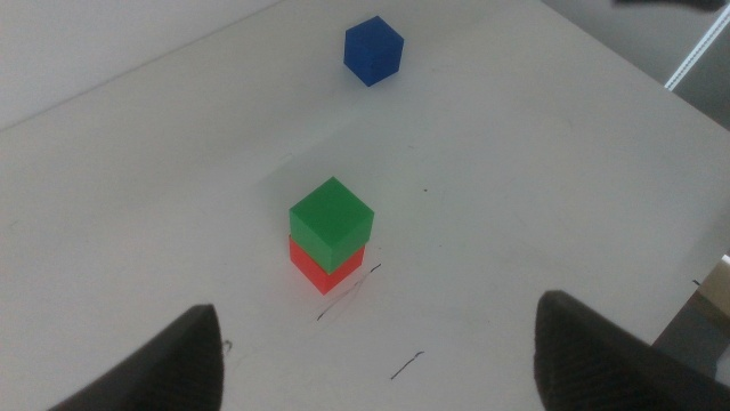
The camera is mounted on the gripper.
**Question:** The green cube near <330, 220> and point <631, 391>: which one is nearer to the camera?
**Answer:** point <631, 391>

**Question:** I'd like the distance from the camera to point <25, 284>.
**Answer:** about 47.7 cm

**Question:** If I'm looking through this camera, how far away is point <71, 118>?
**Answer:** about 58.3 cm

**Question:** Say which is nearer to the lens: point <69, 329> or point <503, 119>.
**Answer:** point <69, 329>

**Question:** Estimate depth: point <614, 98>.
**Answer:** about 65.1 cm

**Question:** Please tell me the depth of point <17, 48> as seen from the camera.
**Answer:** about 51.4 cm

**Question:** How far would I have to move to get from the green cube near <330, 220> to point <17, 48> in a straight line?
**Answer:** about 37.4 cm

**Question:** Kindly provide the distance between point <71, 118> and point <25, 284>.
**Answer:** about 20.3 cm

